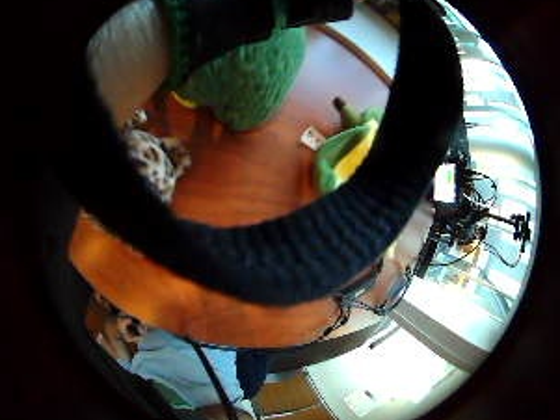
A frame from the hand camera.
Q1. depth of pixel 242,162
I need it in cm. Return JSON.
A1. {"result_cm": 15.3}

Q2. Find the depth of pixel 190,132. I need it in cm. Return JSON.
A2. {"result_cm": 12.6}

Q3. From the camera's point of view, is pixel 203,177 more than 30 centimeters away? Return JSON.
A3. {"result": false}

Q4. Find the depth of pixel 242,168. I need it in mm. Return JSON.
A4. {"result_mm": 154}

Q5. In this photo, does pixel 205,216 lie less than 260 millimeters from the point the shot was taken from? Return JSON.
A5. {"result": true}

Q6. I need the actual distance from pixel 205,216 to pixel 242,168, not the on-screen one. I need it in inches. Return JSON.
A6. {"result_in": 2.7}

